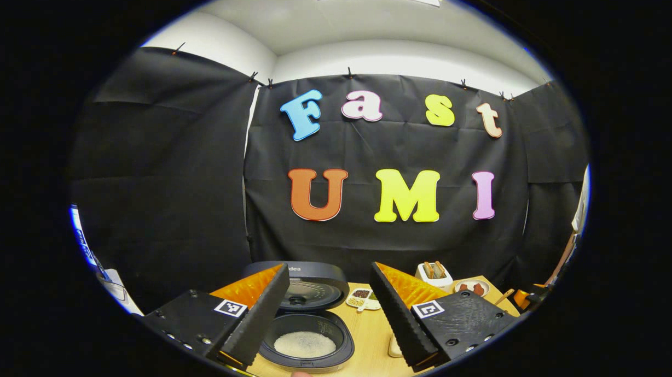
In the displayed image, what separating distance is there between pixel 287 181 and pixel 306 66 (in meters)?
0.959

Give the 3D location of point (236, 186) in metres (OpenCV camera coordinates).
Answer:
(-0.547, -0.018, 0.852)

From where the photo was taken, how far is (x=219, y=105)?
687 millimetres

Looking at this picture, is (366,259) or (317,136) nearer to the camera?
(366,259)

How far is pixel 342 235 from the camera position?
2.763ft

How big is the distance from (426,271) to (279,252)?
0.761 m

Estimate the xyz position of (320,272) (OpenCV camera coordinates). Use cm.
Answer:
(-2.5, 15.3, 25.1)

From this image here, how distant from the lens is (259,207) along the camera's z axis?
89.9 cm

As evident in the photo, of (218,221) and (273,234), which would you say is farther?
(273,234)

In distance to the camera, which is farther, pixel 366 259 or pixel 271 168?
pixel 271 168

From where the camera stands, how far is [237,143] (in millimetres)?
843

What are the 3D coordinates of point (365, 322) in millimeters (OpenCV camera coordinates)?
(99, 521, 421)

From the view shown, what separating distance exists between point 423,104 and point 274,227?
3.703 ft

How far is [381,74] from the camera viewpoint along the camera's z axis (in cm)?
80.8

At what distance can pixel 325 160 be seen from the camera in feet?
2.904

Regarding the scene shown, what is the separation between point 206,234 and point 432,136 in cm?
128.6

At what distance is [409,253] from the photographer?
2.557 ft

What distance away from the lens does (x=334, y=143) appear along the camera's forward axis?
87.7 cm

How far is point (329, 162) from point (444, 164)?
0.600m

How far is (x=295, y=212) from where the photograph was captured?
0.885 m

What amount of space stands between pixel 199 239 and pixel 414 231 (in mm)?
1077
